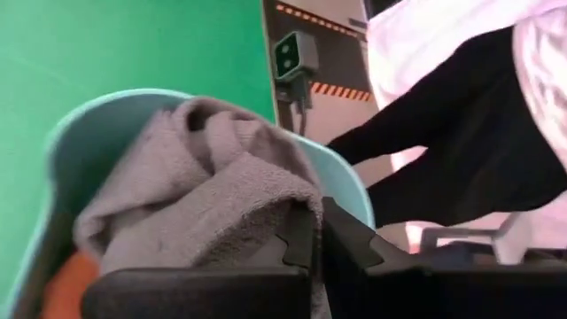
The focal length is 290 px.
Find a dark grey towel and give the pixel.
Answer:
(205, 190)

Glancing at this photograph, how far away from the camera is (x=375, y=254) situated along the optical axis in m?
0.063

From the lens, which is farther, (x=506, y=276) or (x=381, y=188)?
(x=381, y=188)

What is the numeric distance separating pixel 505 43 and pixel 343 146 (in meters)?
0.475

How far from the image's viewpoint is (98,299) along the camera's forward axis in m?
0.036

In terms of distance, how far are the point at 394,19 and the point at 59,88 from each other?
1.968 meters

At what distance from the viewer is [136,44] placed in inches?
9.96

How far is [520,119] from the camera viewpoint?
54.7 cm

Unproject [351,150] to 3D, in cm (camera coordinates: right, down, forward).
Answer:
(20.3, -3.7, 89.6)

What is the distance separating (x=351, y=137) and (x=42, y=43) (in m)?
0.779

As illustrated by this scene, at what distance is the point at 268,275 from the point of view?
0.035 metres

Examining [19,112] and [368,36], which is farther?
[368,36]

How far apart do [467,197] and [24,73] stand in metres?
0.744

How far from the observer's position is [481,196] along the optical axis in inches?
24.16

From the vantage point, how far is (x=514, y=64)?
0.557 metres

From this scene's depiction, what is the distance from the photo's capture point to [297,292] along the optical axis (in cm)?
3.5

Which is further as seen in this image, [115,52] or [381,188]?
[381,188]

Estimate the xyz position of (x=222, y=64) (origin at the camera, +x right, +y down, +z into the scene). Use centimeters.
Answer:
(-6.7, -10.3, 30.2)
